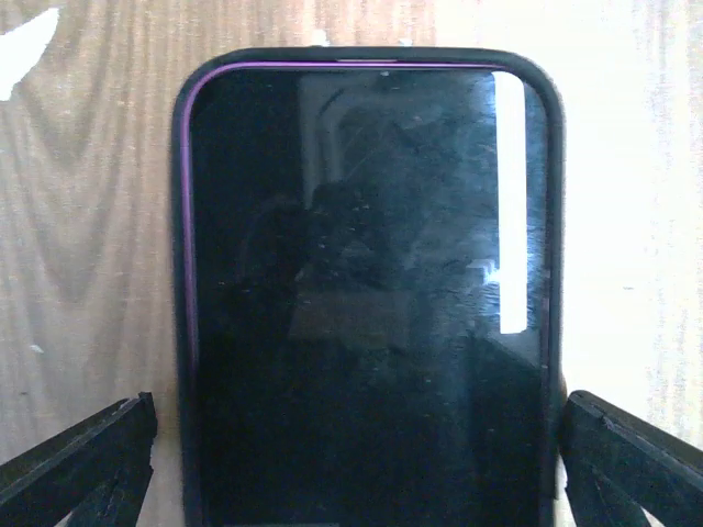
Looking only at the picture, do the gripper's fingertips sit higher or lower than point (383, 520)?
higher
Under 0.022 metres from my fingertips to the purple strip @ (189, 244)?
no
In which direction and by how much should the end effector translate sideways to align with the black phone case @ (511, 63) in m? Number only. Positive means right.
0.03
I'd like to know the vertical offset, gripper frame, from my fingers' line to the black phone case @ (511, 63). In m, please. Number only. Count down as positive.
-0.07
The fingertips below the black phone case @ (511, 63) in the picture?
yes
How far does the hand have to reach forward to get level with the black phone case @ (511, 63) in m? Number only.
0.03
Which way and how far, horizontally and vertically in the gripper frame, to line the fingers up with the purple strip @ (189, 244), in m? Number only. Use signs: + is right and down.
-0.03, -0.04
